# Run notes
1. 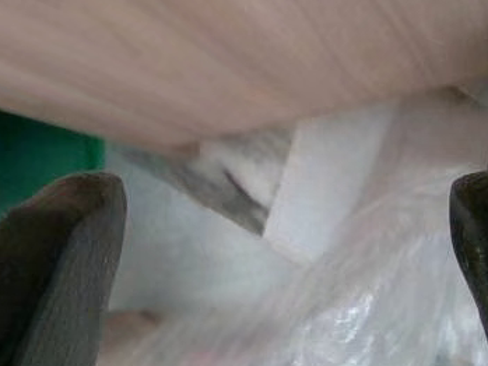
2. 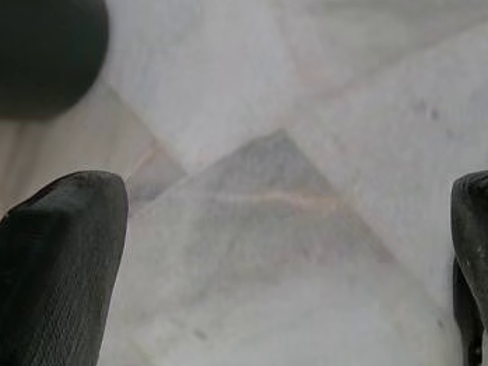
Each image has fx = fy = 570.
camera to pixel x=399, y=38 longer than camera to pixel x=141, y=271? no
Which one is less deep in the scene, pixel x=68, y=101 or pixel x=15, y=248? pixel x=15, y=248
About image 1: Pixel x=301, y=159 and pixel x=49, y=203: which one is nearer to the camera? pixel x=49, y=203
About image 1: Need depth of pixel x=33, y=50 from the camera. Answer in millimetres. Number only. 410
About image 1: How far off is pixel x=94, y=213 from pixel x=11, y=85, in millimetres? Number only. 439
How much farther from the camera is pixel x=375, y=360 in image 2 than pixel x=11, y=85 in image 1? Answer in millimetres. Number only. 178
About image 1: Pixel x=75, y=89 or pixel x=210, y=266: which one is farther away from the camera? pixel x=210, y=266
